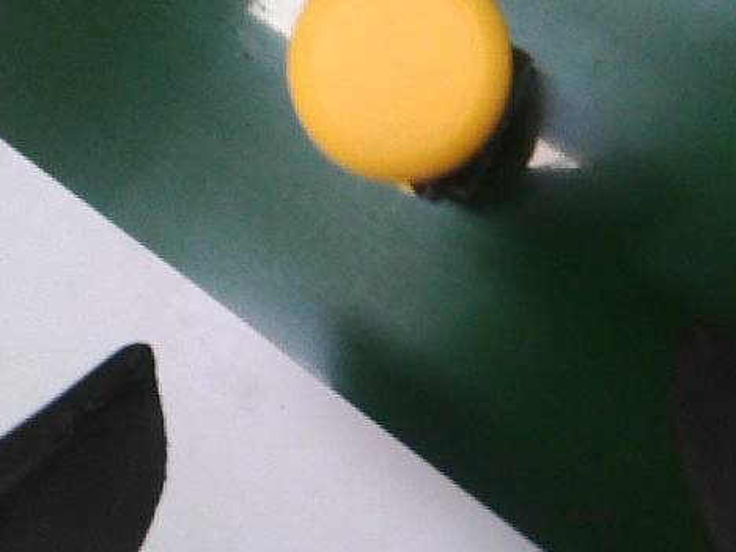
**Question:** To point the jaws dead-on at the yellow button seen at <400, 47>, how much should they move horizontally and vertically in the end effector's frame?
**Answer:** left by 0.004m; up by 0.049m

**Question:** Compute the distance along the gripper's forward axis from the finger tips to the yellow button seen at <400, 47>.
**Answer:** 0.018m

